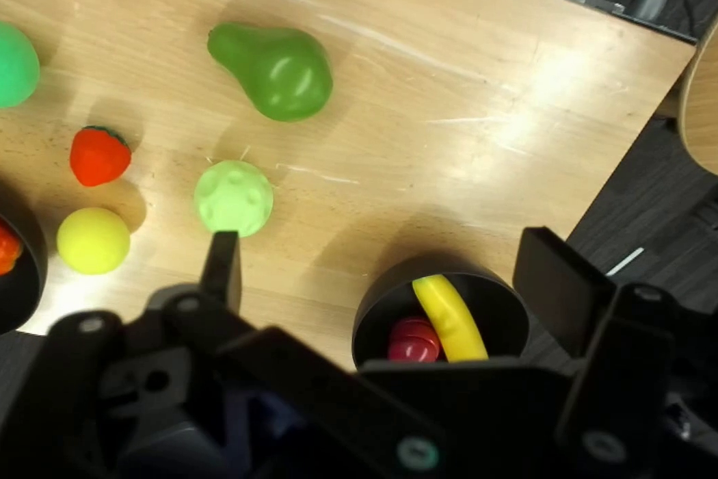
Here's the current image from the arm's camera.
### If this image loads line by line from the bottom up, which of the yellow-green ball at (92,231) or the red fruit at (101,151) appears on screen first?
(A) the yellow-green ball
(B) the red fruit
A

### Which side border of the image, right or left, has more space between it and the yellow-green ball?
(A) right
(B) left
A

